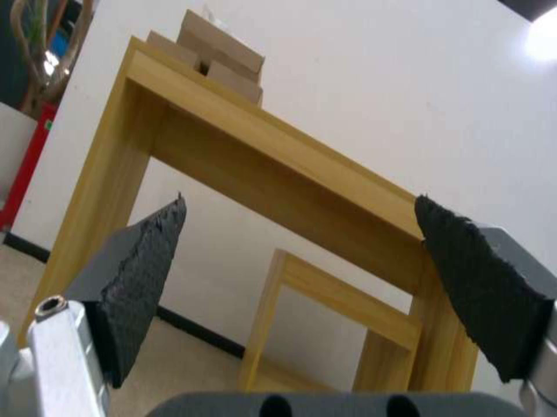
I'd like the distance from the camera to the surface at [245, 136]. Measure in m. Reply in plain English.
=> The depth is 0.92 m.
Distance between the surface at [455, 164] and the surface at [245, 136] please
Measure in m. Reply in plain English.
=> Close to 1.42 m.
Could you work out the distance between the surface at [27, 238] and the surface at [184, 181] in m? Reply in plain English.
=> About 0.78 m, straight-line.
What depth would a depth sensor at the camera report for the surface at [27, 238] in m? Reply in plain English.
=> Around 1.37 m.
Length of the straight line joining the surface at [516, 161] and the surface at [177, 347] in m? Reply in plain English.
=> About 2.13 m.
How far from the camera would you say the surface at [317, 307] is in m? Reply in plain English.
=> Looks like 1.54 m.
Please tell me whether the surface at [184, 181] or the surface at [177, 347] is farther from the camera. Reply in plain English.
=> Probably the surface at [184, 181].
